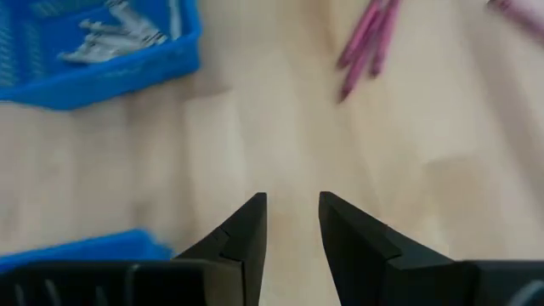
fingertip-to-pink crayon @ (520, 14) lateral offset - 20 cm to the right
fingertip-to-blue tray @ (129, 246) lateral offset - 9 cm to the left
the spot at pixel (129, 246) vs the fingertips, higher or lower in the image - lower
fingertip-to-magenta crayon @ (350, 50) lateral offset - 6 cm to the right
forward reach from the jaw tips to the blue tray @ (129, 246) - 3 cm
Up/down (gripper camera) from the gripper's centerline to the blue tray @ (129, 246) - down
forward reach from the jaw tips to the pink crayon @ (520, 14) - 17 cm
